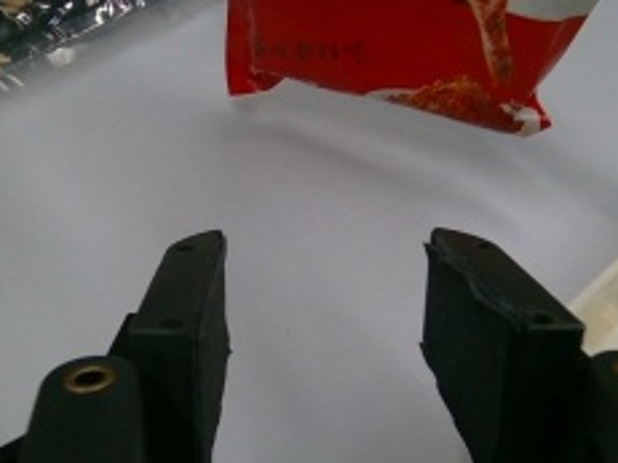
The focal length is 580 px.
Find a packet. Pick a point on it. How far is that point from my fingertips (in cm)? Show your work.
Where the fingertips would meet: at (323, 269), depth ≈ 11.2 cm
Packet: at (421, 6), depth ≈ 22.3 cm
Ahead = object depth - fingertip depth = 22.3 - 11.2 = 11.1 cm
Right of the fingertips ≈ 4.7 cm
Down from the fingertips ≈ -9.5 cm
Distance = √(ahead² + right² + down²) = √(11.1² + 4.7² + (-9.5)²) = 15.3 cm
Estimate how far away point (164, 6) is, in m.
0.34
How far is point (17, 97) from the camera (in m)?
0.29
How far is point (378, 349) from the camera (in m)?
0.22
